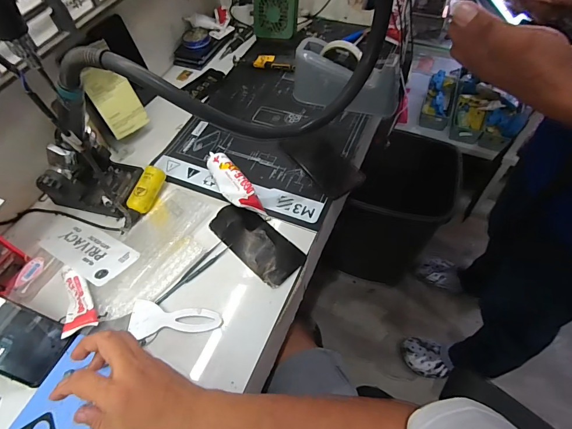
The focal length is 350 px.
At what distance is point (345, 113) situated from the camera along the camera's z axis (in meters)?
0.692

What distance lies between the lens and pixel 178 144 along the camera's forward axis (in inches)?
26.33

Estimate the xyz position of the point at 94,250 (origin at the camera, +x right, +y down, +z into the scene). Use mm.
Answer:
(-288, 55, 524)

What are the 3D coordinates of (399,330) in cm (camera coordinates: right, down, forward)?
(38.6, 39.4, 118.3)

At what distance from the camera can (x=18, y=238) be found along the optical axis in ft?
1.864

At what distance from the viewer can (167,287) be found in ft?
1.643

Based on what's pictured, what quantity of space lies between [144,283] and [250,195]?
0.203 meters

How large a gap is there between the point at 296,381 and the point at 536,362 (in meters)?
0.980

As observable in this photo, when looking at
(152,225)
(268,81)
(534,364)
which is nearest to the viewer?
(152,225)

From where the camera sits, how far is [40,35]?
429 millimetres

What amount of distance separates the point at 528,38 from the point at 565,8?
0.468 feet

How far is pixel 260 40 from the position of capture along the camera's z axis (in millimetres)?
849

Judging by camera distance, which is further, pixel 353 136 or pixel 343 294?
pixel 343 294

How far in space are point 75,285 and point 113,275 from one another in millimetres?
54

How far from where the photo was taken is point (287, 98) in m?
0.742

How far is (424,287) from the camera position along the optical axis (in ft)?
4.049

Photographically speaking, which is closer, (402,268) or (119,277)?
(119,277)

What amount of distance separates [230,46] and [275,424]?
0.796 metres

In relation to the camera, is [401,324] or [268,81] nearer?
[268,81]

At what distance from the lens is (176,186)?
607 millimetres

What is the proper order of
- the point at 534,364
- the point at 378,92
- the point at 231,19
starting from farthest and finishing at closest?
the point at 534,364 > the point at 231,19 > the point at 378,92

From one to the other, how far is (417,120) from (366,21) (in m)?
0.608

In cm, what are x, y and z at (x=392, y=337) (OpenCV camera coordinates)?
(35.4, 41.0, 115.7)
